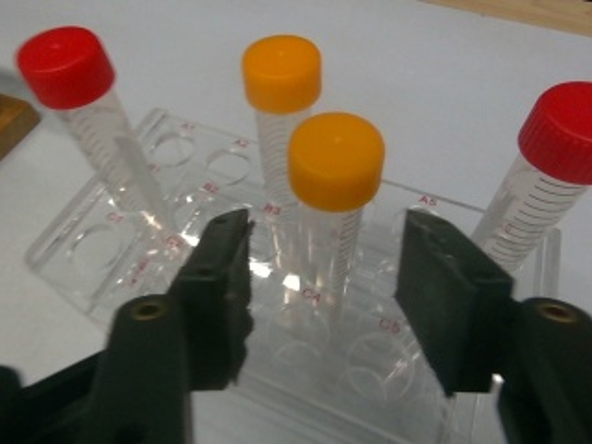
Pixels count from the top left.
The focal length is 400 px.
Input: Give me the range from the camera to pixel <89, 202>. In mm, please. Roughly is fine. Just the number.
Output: 136
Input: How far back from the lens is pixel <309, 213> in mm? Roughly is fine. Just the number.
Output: 93
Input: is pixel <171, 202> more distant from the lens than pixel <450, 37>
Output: no
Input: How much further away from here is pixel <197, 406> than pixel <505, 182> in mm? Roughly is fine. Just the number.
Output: 63
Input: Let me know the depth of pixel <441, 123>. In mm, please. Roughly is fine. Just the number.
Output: 260
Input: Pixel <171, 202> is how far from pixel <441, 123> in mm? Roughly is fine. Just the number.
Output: 191
